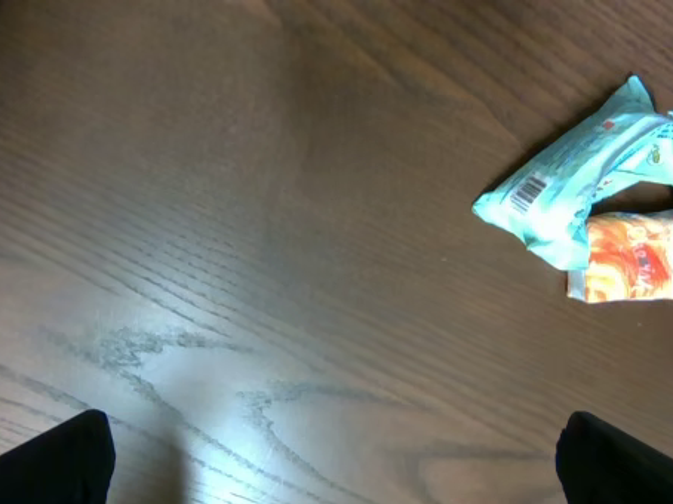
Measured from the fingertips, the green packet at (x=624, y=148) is 9.9 inches away.
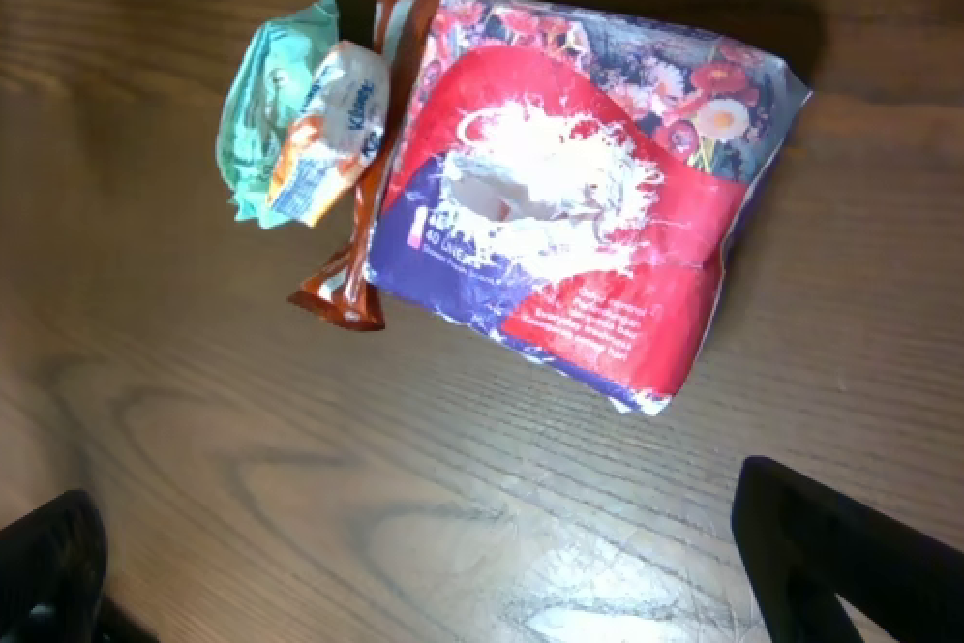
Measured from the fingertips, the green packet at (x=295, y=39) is 9.5 inches away.
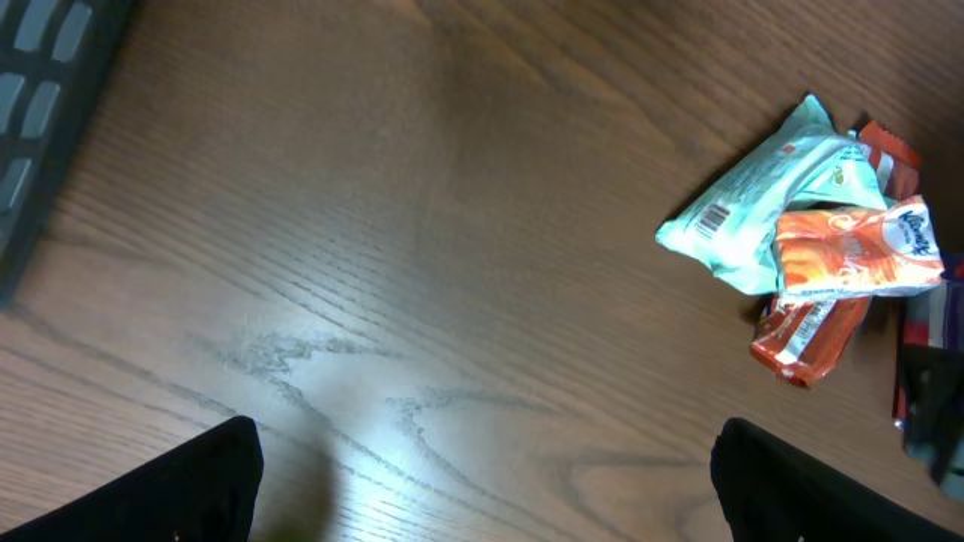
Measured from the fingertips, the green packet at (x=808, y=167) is 10.2 inches away.
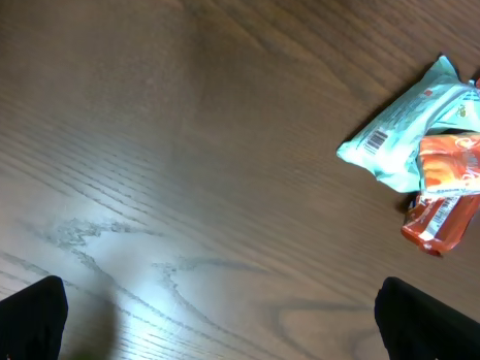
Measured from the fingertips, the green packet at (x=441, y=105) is 10.2 inches away.
